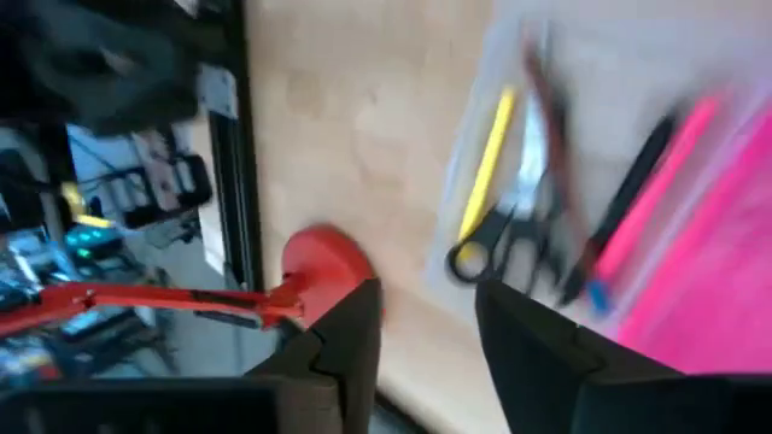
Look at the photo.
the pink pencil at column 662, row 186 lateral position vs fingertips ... Right: 14.0 centimeters
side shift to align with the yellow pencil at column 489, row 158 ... Right: 6.0 centimeters
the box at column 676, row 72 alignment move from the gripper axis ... Right: 13.6 centimeters / up: 5.9 centimeters
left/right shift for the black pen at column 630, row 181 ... Right: 12.8 centimeters
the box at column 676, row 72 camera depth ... 19.8 centimeters
